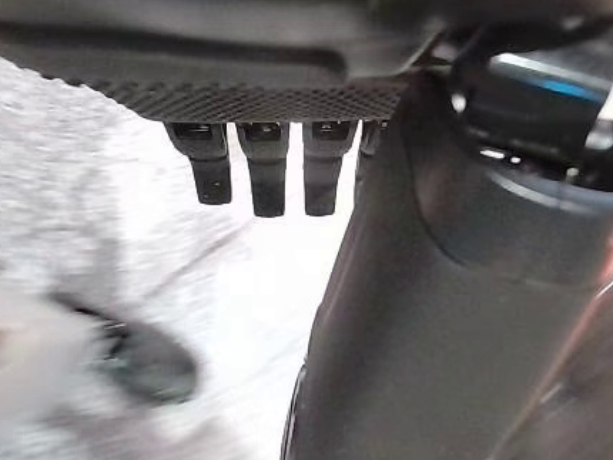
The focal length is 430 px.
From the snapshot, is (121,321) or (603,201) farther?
(121,321)

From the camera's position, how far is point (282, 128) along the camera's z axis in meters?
0.141

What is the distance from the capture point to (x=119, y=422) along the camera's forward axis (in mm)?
436

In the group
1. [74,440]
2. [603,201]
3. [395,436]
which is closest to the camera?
[603,201]

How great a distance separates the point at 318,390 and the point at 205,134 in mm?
82

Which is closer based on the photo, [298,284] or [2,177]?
[2,177]

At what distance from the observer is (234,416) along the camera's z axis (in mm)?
480

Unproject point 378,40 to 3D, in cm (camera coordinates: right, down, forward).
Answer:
(0.8, -2.2, 5.3)

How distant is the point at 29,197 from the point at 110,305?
139 mm

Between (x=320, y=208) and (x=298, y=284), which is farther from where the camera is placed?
(x=298, y=284)

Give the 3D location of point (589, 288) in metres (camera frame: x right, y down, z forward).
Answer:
(0.034, 0.007, 0.053)

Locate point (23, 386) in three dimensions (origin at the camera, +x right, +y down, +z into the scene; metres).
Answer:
(-0.137, 0.076, 0.205)

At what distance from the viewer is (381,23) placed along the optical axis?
0.164ft

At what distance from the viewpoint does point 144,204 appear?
0.487 m

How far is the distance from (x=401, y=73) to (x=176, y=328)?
45.9 cm

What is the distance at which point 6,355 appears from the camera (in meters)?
0.184

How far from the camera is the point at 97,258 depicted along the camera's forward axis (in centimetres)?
45.7

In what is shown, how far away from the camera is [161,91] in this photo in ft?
0.254

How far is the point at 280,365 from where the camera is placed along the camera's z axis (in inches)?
20.11

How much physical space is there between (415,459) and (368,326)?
31 millimetres

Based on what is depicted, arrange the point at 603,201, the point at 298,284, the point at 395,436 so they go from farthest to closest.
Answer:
the point at 298,284, the point at 395,436, the point at 603,201

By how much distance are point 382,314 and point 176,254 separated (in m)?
0.458

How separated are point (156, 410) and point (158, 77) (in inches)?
18.43
